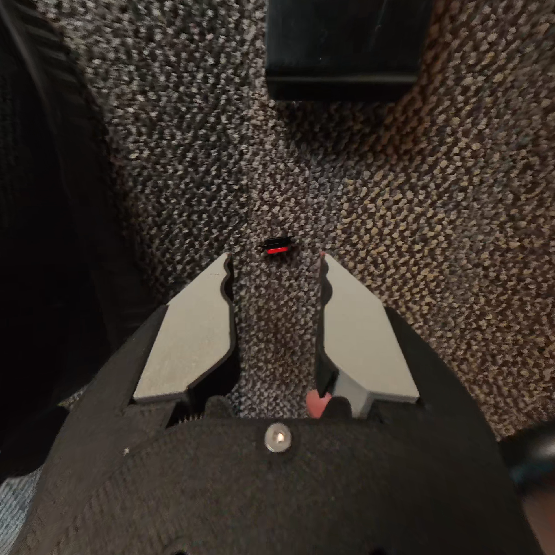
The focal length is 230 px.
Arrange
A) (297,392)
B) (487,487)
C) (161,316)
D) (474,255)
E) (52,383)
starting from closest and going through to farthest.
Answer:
(487,487)
(161,316)
(52,383)
(474,255)
(297,392)

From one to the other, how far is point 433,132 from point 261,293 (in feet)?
0.51

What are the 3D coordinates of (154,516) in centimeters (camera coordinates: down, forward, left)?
(4.1, 4.0, 2.1)

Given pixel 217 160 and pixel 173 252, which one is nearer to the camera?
pixel 217 160

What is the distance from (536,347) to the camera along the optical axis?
0.18 m

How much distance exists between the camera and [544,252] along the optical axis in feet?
0.52

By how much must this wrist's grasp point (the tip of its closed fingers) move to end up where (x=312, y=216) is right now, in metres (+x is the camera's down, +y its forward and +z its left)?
(-0.029, 0.012, -0.025)

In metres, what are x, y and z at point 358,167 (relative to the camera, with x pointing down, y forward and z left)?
(-0.071, 0.151, -0.053)

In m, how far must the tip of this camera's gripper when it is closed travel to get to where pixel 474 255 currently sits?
0.14

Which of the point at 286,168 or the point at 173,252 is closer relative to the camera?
the point at 286,168

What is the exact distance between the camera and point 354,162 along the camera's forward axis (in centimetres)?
15.0

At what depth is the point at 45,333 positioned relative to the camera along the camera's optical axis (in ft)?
0.41

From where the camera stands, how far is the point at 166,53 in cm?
13.9

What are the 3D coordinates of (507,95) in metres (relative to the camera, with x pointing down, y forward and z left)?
(-0.103, 0.132, -0.130)

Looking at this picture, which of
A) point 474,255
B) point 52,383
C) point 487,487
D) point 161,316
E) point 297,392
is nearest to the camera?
point 487,487

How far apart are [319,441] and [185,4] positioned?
0.21 m

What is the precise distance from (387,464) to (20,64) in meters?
0.22

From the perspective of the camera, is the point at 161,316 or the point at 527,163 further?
the point at 527,163

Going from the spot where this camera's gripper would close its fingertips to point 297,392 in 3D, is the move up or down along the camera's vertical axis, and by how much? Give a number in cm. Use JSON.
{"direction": "down", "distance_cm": 12.3}

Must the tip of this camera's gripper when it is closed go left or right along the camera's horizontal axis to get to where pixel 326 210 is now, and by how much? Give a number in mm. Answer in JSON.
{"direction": "right", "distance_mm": 35}

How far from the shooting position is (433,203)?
15.4 cm

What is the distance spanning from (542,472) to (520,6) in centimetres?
32.0

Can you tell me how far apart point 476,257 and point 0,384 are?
11.13 inches

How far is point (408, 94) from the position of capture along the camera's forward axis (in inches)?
5.35

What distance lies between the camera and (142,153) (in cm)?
15.9

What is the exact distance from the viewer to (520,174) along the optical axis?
14.5 cm

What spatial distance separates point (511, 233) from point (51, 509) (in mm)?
240
